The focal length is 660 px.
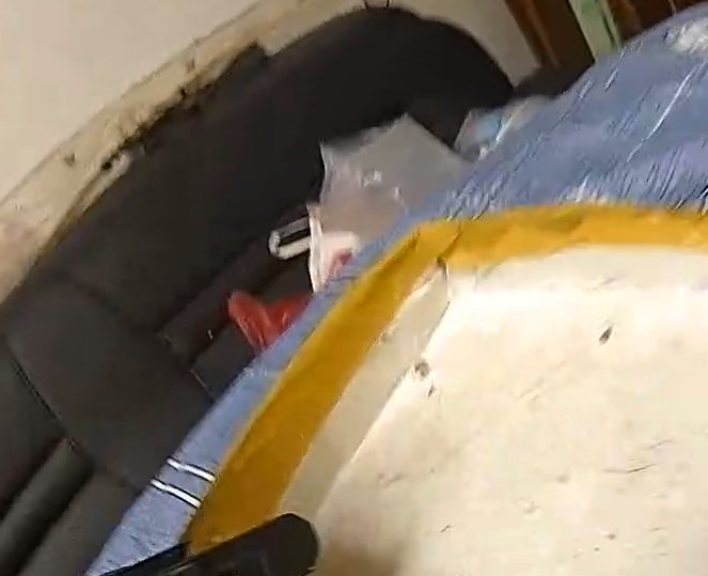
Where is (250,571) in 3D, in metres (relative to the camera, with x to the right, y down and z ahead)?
(-0.030, 0.072, 0.161)

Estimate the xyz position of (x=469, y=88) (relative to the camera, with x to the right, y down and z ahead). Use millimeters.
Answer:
(209, -414, 1284)

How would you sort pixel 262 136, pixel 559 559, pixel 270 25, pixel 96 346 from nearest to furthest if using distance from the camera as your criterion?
pixel 559 559, pixel 96 346, pixel 262 136, pixel 270 25

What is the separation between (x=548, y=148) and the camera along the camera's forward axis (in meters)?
0.428

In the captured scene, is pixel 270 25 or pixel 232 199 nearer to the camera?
pixel 232 199

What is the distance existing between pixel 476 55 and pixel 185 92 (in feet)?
1.916

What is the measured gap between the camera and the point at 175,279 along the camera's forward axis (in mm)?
1019

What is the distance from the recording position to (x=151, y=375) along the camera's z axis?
952 millimetres

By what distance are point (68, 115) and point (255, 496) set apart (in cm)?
112.4

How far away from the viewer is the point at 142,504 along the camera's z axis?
339 mm

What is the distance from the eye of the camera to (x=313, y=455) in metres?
0.266

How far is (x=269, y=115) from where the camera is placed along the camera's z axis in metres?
1.143

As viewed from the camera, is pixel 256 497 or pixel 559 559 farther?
pixel 256 497

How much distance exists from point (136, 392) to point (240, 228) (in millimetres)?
312

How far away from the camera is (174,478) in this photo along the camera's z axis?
1.113 feet

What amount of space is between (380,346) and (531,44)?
1476mm

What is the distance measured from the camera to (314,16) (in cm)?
139.4

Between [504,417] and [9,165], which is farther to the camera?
[9,165]

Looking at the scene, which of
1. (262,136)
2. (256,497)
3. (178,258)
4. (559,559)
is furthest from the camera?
(262,136)

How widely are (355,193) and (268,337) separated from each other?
0.621ft

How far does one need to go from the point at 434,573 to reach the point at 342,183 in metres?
0.607

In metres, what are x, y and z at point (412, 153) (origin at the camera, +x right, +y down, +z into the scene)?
(0.066, -0.169, 0.808)

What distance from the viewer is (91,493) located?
899 mm
